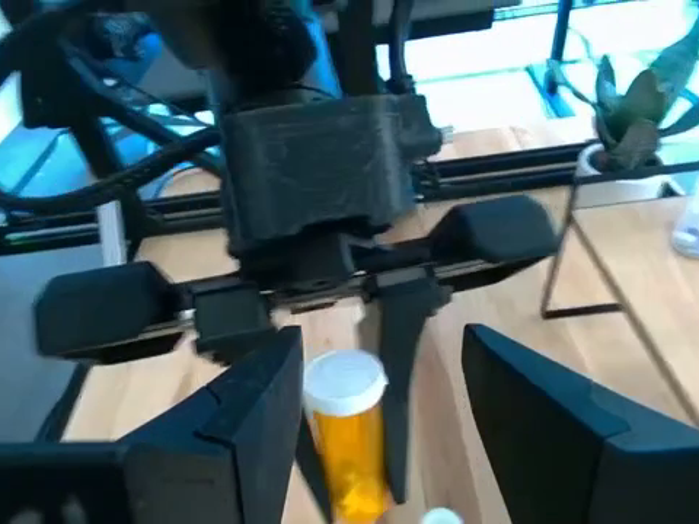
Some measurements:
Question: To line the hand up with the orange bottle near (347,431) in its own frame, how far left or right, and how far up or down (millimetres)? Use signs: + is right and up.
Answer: [-10, -56]

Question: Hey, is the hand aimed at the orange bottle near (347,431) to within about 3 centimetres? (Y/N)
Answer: N

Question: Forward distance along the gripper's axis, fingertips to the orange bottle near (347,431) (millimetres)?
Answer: 36

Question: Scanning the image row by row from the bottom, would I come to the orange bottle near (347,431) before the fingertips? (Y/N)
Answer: Y

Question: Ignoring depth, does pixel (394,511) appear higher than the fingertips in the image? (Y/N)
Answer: N

